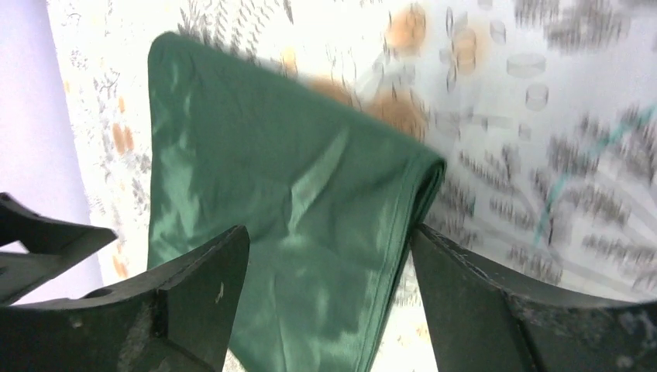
Determine whether point (226, 334) is located at a distance greater than 20 centimeters from the camera. Answer: No.
So how far is point (541, 249) from point (322, 34)? Round it. Tell me briefly. Answer: Straight line: 14 centimeters.
What's the camera's distance to point (322, 34)? Round it. Tell me briefly. Answer: Estimated at 17 centimeters.
Tell me how far into the scene point (455, 135) sits, measured from the camera. Round it. Tell me briefly. Answer: About 13 centimeters.
the depth at point (559, 121)? Round it. Tell me briefly. Answer: Maybe 11 centimeters.
